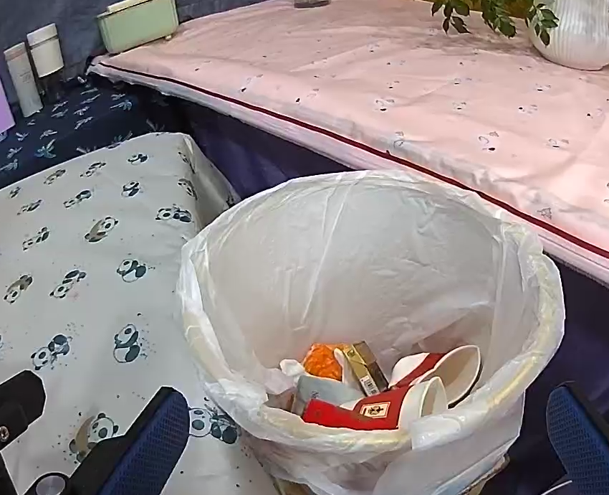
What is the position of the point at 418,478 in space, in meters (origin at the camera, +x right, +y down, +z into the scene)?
(0.064, 0.137, 0.232)

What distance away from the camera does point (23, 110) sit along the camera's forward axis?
936 millimetres

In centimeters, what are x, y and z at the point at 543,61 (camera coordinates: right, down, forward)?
(35.4, -29.3, 56.6)

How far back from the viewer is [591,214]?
26.9cm

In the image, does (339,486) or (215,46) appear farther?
(215,46)

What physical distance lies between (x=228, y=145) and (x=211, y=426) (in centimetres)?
73.7

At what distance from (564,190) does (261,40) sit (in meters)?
0.668

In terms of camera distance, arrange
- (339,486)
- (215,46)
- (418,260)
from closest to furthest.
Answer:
1. (339,486)
2. (418,260)
3. (215,46)

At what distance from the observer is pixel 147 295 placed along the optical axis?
0.316 m

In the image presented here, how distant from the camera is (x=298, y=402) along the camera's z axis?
382 millimetres

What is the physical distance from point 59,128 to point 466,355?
856mm

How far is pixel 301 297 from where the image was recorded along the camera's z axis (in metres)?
0.430

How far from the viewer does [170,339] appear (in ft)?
0.916

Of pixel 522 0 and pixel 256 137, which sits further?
pixel 256 137

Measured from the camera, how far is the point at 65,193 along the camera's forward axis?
48.0cm

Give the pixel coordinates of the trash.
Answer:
[382, 382]

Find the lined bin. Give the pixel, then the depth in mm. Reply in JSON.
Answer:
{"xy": [375, 303], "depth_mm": 448}

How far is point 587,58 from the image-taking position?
20.21 inches

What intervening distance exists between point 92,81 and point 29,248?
819mm
